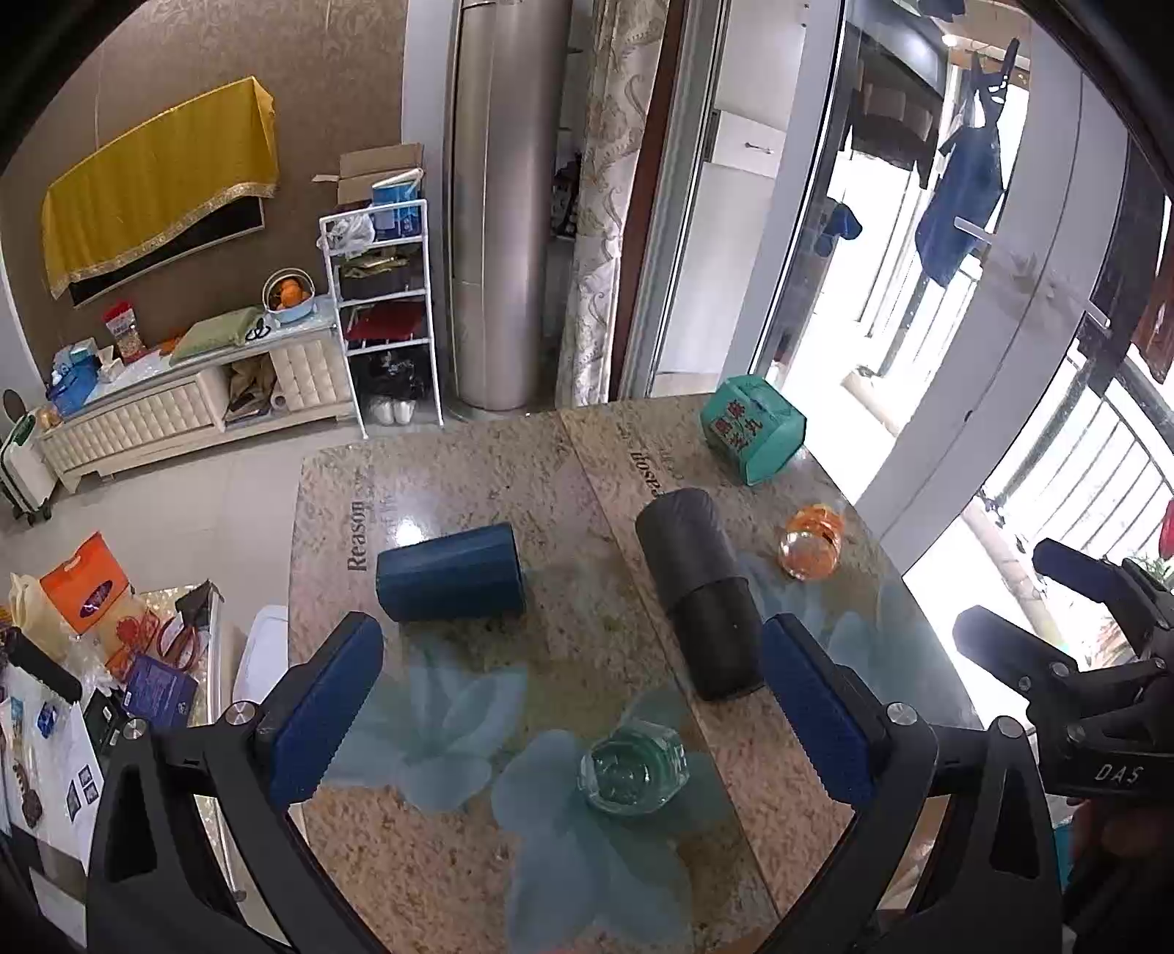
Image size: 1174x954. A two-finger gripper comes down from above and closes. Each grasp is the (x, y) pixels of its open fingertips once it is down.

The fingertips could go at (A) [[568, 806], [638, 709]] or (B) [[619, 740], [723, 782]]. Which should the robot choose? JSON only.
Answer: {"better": "A", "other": "slips"}

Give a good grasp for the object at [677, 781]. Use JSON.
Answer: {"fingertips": [[575, 793], [683, 733]]}

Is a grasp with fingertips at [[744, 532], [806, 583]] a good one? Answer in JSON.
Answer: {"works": false, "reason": "misses"}

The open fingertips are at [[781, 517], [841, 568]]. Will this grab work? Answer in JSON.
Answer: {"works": true}

